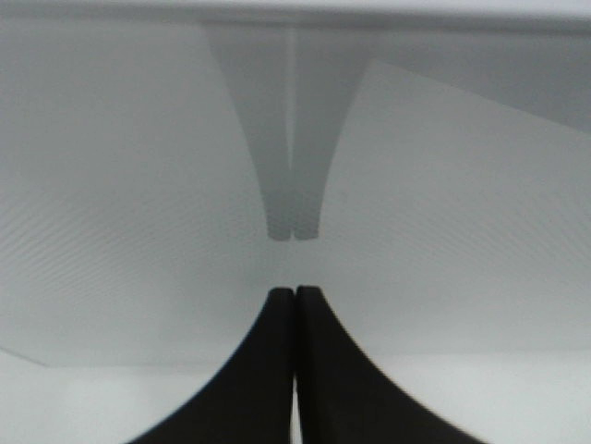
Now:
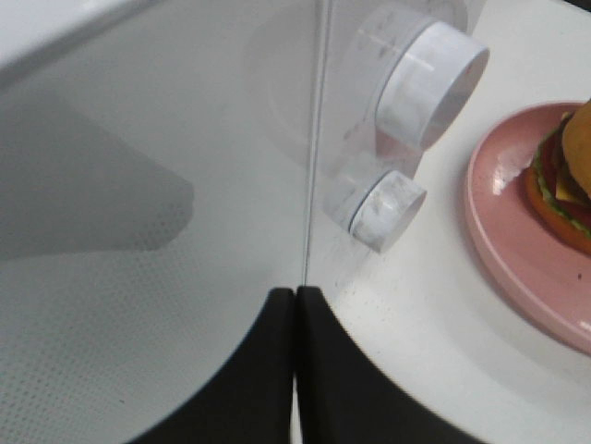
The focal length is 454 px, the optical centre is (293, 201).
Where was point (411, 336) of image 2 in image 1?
out of view
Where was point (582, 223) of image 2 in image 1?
out of view
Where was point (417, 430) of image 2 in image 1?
on the gripper
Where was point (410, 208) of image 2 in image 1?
out of view
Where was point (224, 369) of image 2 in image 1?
on the gripper
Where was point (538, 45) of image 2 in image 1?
out of view
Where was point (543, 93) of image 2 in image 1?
out of view
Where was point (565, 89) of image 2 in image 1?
out of view
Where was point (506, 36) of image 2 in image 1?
out of view
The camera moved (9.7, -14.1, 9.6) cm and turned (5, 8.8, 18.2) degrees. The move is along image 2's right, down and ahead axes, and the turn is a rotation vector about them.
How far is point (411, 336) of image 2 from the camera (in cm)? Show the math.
Match in image 1: out of view, so can't triangulate
Depth by eye ≈ 29.6 cm
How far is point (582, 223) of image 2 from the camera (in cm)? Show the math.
Match in image 1: out of view, so can't triangulate
Depth by eye ≈ 31.1 cm
